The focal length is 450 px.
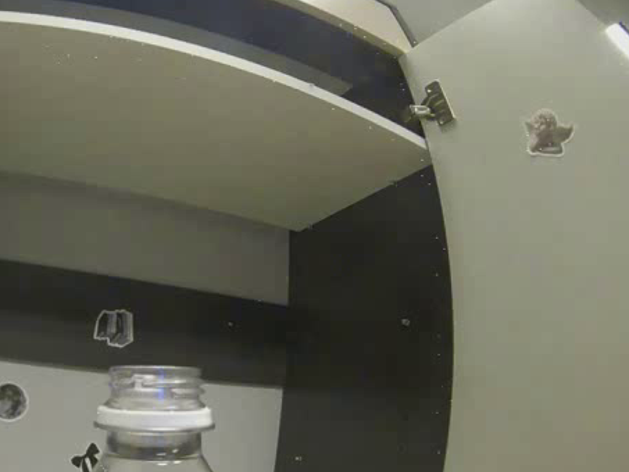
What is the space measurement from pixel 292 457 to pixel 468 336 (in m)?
0.287

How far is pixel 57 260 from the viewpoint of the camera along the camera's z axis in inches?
16.14

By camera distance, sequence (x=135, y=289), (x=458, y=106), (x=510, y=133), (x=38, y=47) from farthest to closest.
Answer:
(x=135, y=289) → (x=458, y=106) → (x=510, y=133) → (x=38, y=47)

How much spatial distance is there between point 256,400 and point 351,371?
0.139 meters

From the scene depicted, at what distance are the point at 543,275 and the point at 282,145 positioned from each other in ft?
0.839

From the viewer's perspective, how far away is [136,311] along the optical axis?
17.42 inches

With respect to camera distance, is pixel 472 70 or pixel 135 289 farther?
pixel 135 289

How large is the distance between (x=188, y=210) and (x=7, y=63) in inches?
11.78

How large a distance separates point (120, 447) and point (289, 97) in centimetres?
32.2

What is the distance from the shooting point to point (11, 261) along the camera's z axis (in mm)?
380

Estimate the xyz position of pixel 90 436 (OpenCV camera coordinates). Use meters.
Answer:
(-0.218, 0.227, 0.368)

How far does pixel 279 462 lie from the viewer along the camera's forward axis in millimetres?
483

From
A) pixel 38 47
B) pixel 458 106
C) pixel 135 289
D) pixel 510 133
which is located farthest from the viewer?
pixel 135 289

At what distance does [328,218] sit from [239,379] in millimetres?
242

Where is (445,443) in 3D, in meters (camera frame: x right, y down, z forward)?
(0.114, 0.168, 0.307)

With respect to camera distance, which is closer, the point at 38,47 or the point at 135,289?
the point at 38,47

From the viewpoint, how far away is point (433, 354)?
353 millimetres

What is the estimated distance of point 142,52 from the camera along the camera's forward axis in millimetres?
286

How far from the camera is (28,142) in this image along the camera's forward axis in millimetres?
363

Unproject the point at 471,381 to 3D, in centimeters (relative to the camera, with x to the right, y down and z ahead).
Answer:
(12.5, 11.1, 31.1)

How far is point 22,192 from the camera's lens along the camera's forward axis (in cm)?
41.0

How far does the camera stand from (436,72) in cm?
41.6

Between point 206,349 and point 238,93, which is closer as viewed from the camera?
point 238,93
